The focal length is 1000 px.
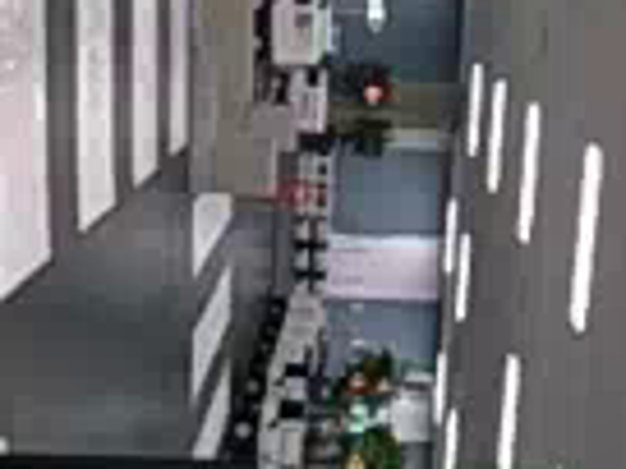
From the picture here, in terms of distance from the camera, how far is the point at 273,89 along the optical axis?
956.4cm

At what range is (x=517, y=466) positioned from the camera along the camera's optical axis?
823.1cm

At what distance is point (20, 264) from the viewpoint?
3.446 m

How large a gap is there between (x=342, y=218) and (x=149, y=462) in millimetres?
9497

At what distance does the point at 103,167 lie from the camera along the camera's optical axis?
444.8 centimetres

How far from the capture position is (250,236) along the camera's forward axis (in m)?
10.286

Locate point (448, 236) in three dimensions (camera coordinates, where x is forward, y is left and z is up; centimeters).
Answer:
(1197.4, -165.3, -2.5)

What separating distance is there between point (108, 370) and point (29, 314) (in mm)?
1193

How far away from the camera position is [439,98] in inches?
470.45

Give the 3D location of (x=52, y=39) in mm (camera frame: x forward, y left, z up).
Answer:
(3629, 924, 704)

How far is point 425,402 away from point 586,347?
20.079ft

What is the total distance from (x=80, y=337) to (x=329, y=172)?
815.8cm

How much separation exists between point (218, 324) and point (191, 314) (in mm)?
1404

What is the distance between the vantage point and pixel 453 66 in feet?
38.951

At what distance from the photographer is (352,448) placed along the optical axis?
35.244 feet

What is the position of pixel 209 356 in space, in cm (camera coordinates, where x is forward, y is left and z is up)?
(785.5, 78.6, -94.4)

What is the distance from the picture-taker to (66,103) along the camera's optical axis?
3.840m
